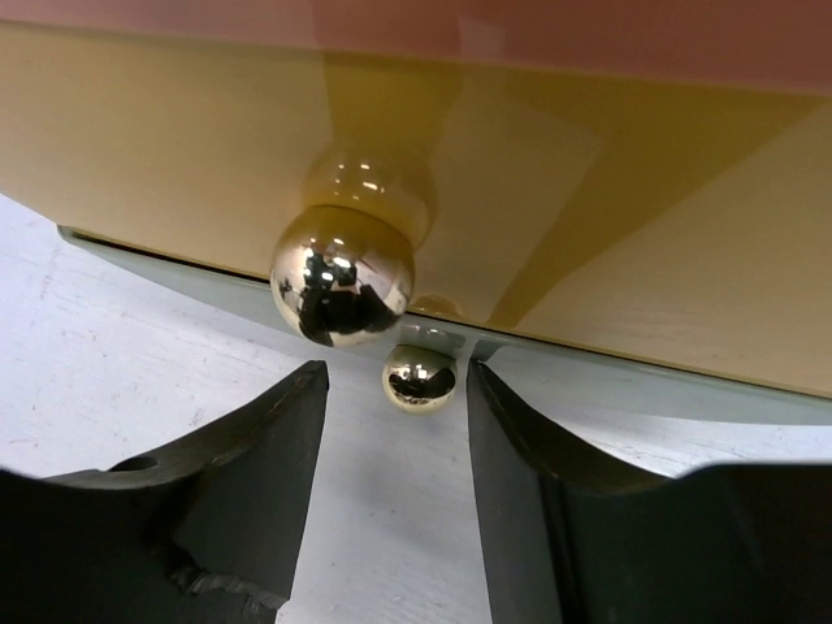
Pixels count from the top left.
What's the shiny round knob at x=420, y=376's width? (in cm) 2.1 cm
